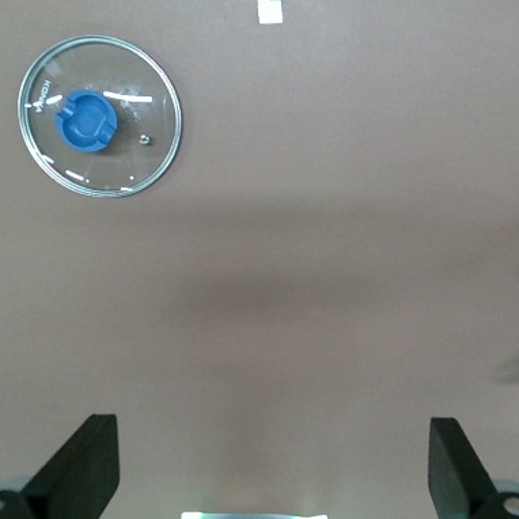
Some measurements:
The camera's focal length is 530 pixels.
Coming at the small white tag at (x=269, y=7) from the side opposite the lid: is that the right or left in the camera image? Right.
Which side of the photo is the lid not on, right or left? Right.
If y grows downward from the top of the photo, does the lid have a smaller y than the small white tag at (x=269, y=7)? No.
